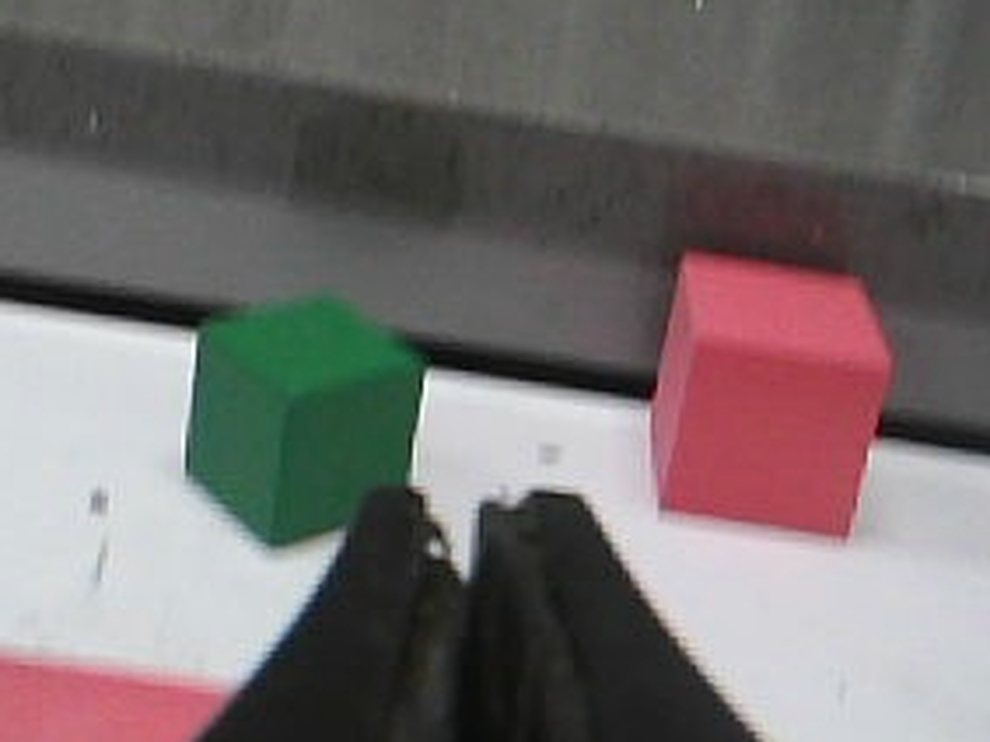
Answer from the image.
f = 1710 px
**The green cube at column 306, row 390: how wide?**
6.4cm

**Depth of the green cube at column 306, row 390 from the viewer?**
46.6cm

